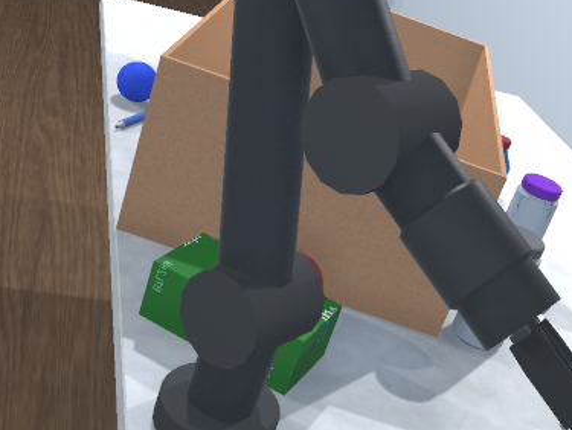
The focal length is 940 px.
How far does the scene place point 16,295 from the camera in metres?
2.133

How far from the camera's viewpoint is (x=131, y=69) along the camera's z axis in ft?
4.703

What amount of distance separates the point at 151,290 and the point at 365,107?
0.411 m

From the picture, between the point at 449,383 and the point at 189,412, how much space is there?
1.115 ft

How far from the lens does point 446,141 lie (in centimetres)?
67.9

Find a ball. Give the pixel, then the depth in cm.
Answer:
(136, 81), 143.0 cm

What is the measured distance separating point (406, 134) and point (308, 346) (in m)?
0.358

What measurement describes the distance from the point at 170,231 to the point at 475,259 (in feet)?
1.820

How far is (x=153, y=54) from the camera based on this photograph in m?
1.682

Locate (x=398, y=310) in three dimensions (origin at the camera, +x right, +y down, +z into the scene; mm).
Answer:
(134, 113, 1108)

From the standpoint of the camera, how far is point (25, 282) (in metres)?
2.182

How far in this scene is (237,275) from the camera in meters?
0.761

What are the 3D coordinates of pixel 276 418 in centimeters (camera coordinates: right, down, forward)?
(-0.7, 18.1, 84.8)

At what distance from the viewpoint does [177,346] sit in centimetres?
95.7

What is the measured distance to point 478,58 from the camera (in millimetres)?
1563
